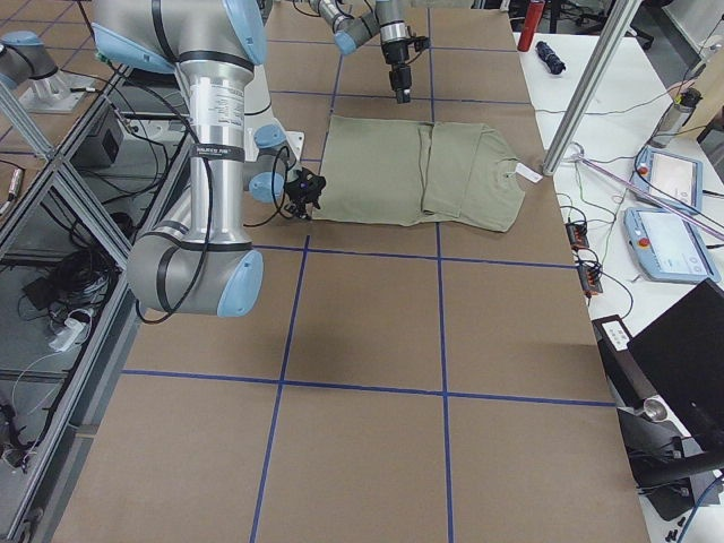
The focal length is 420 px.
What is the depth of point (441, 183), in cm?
140.8
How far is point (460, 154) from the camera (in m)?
1.503
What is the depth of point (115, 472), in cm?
90.9
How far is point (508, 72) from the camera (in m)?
1.814
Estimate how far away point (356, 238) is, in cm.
127.6
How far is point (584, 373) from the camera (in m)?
1.033
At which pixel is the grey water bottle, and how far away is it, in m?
(678, 114), 1.565 m
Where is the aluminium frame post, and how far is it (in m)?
(620, 18), 1.021 m
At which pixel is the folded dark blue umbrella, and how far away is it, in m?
(545, 53), 2.033 m
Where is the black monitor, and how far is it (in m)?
(681, 352), 0.864 m
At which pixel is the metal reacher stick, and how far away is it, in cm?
(645, 192), 149.9 cm
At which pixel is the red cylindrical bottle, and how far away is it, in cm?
(533, 17), 198.2 cm
